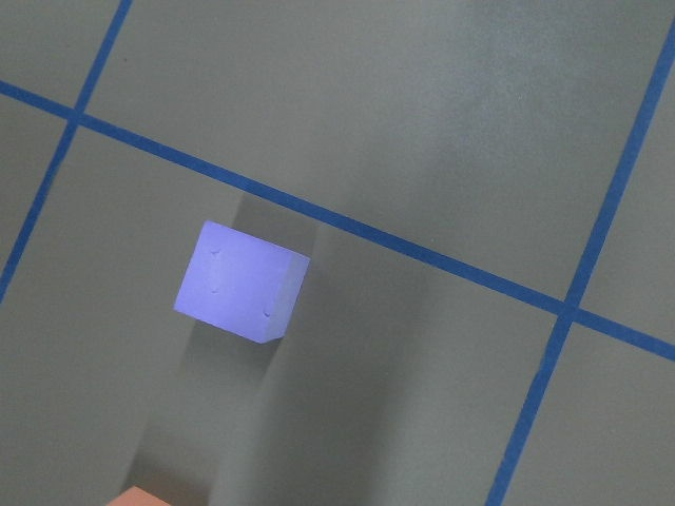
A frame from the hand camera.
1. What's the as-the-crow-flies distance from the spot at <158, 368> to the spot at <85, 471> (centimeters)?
10 centimeters
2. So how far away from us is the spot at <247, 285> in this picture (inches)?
12 inches
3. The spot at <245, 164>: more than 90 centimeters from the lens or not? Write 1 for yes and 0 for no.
0
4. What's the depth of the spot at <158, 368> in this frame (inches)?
14 inches
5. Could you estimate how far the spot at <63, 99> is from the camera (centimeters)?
40 centimeters
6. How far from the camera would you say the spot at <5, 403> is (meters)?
0.38 meters
